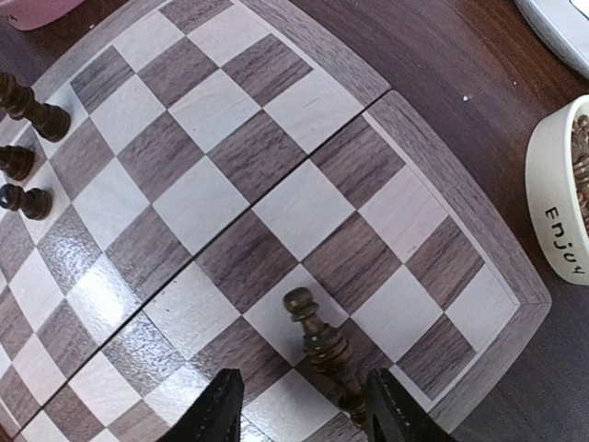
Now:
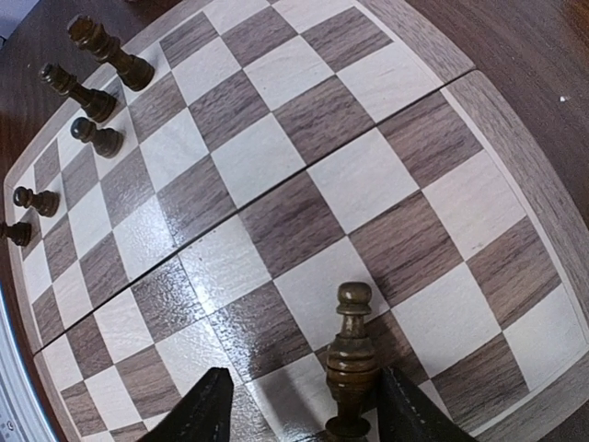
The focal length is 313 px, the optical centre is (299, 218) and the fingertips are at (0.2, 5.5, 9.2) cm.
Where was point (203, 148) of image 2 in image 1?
[143, 199]
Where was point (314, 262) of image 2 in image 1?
[276, 292]
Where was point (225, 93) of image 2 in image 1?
[154, 138]
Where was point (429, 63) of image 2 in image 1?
[349, 88]
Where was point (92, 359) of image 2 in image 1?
[81, 428]
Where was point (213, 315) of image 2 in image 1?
[194, 359]
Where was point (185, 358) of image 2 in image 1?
[177, 403]
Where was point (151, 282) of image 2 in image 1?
[122, 341]
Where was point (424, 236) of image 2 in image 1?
[366, 250]
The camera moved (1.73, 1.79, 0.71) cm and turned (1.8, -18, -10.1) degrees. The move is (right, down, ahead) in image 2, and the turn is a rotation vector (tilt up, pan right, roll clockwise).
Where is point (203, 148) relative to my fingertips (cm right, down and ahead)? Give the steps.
In image 1: (143, 199)
Lens distortion: too large to triangulate
Depth by eye ~ 12.5 cm
Right of the camera ~ -4.0 cm
Down from the camera ~ -2.9 cm
Offset = (right, down, depth) - fingertips = (-4.0, -2.9, 12.5) - (0.2, 5.5, 9.2) = (-4.2, -8.4, 3.3) cm
Between the fingers? no
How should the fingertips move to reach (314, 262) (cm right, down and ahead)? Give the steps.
In image 1: (276, 292)
Lens distortion: small
Corrected for the turn = (276, 292) rotated by (-1.8, 18, 10.1) degrees = (361, 308)
Disparity in x = 361 - 314 = 47 px
Pixels from centre = 361 - 299 = 62 px
Depth = (focal length * move right - pixels from centre * move ahead) / disparity = (313 * 1.73 - 62 * 0.71) / 47 = (541.49 - 44.02) / 47 = 497.47 / 47 = 10.6 cm
Right of the camera = (x - centre x) * depth / focal length = (314 - 299) * 10.6 / 313 = 0.5 cm
Down from the camera = (y - centre y) * depth / focal length = (262 - 218) * 10.6 / 313 = 1.5 cm
Offset = (right, down, depth) - fingertips = (0.5, 1.5, 10.6) - (0.2, 5.5, 9.2) = (0.3, -4.0, 1.4) cm
Between the fingers? no
